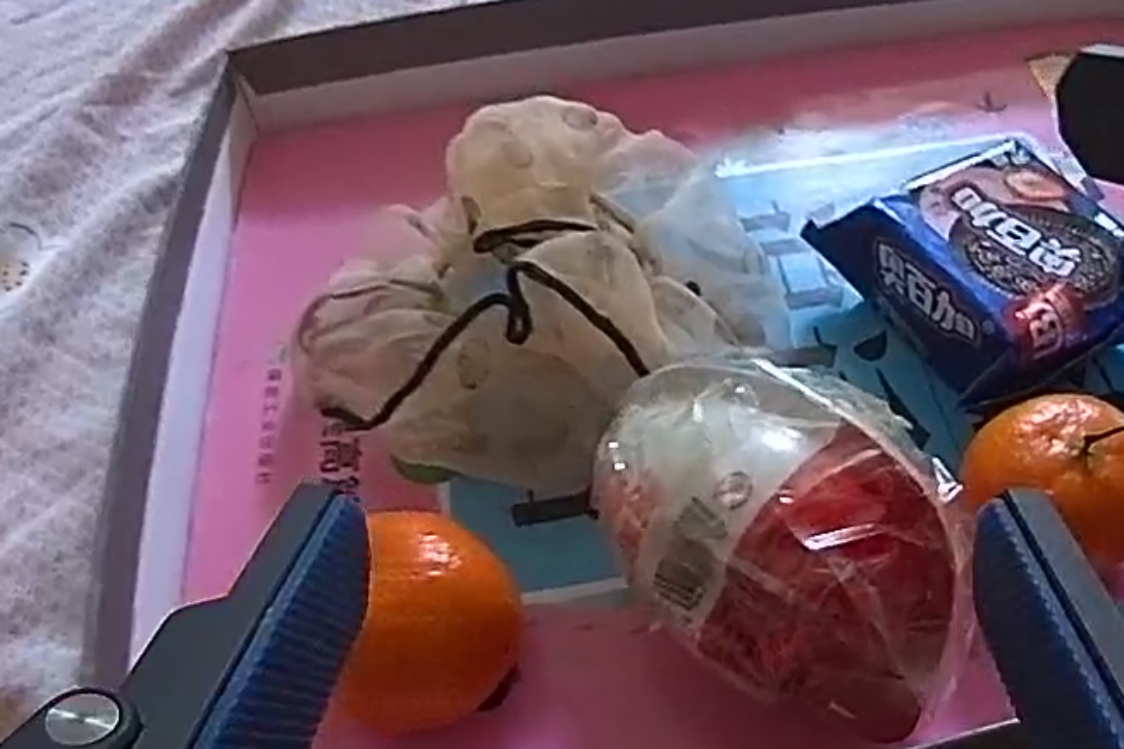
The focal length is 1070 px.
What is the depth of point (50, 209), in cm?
28.0
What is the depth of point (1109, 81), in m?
0.137
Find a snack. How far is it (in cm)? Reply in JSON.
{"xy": [768, 507], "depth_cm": 15.6}
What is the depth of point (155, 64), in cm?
32.8
